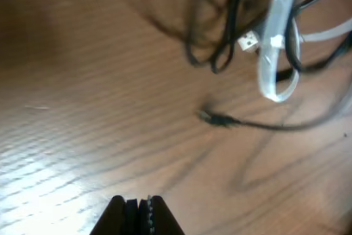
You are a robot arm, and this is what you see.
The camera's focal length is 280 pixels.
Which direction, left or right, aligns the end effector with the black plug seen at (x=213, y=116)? Right, that's it.
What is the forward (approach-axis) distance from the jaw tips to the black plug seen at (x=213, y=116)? Looks like 12.4 cm.
